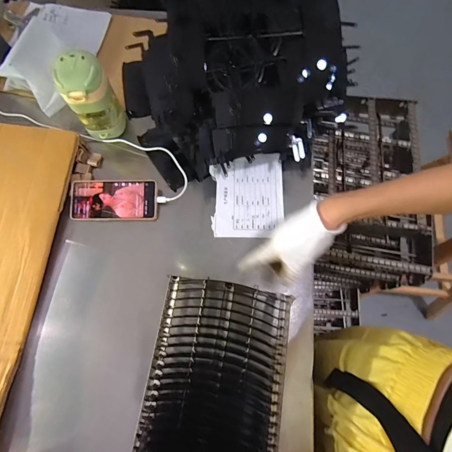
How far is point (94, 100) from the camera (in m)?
0.528
